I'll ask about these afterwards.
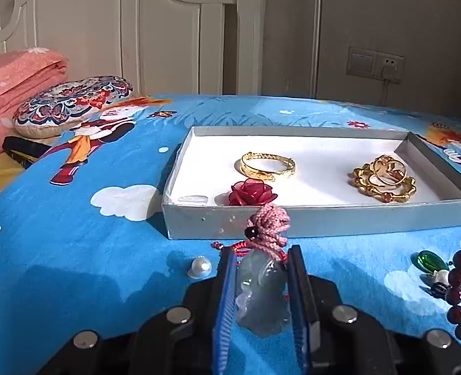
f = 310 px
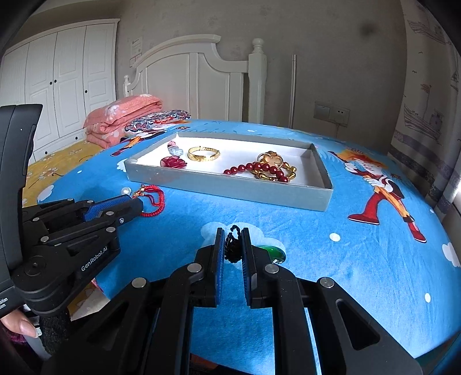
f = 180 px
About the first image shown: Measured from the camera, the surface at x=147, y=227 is 254 millimetres away.
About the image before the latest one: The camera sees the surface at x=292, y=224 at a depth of 230 millimetres.
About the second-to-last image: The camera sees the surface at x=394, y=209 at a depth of 221 millimetres.
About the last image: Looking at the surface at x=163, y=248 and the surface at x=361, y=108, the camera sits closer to the surface at x=163, y=248.
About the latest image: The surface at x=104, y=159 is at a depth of 343 millimetres.
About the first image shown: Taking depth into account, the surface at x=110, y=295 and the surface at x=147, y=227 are 76 millimetres apart.
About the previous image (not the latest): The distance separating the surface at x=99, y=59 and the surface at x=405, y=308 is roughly 1224 millimetres.
